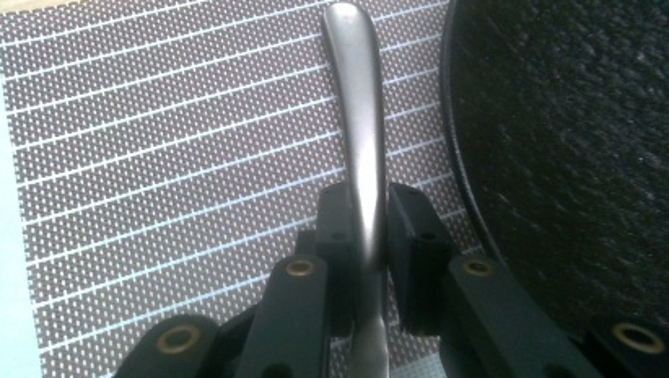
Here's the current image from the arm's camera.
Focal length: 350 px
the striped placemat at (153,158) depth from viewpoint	11.4 cm
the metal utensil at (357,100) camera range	10.2 cm
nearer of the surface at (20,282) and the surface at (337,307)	the surface at (337,307)
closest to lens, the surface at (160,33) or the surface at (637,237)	the surface at (637,237)
